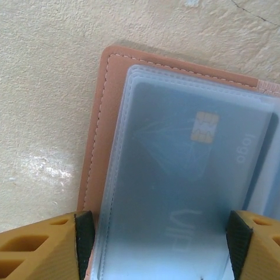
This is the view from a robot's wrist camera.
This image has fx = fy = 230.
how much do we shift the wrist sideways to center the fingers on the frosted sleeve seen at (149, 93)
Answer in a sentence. I'd say 0.2 inches left.
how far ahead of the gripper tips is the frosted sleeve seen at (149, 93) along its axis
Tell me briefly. Roughly 0.6 inches ahead of the tips.
